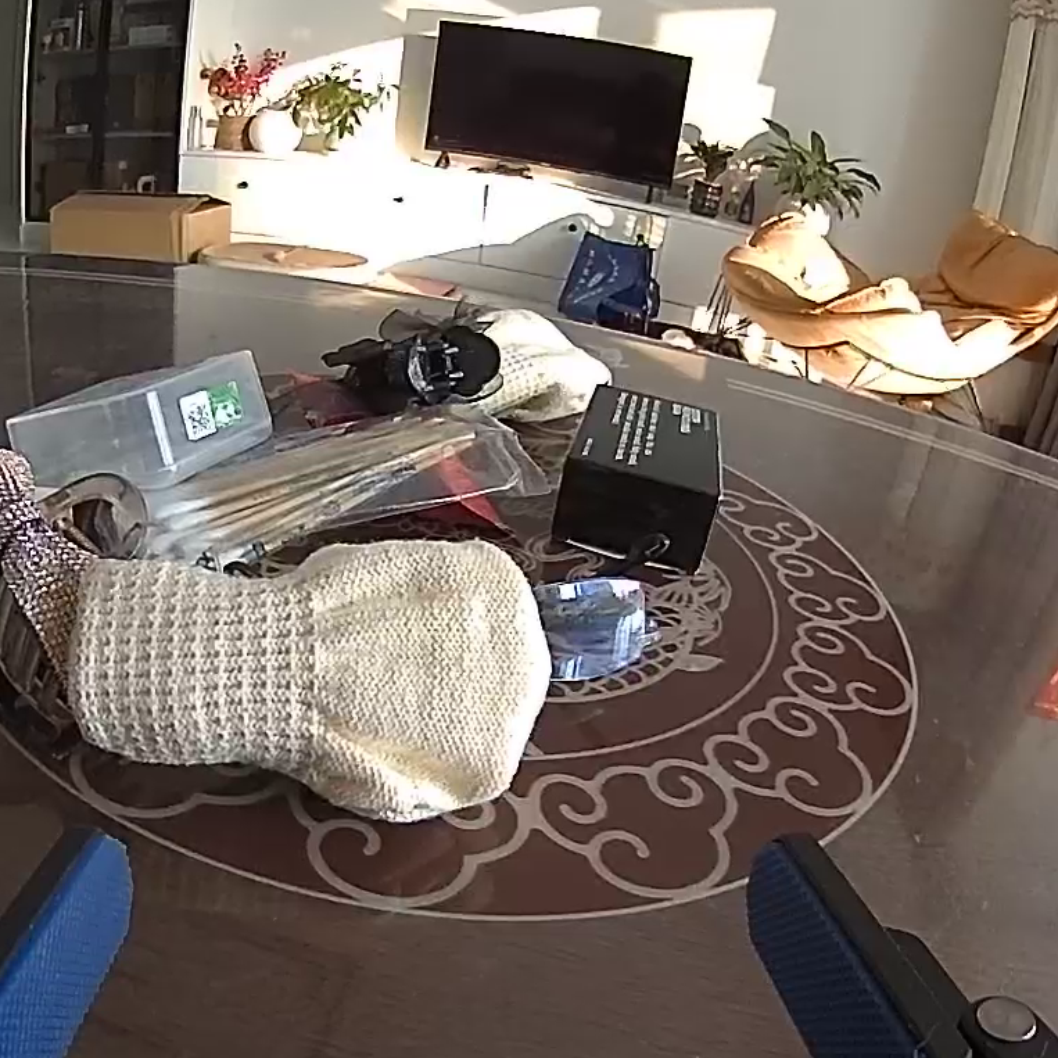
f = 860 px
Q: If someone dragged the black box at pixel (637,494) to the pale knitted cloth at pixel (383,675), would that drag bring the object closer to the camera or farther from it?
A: closer
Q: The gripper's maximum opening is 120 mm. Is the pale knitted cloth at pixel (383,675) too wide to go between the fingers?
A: no
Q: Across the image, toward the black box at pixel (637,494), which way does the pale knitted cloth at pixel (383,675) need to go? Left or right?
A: right
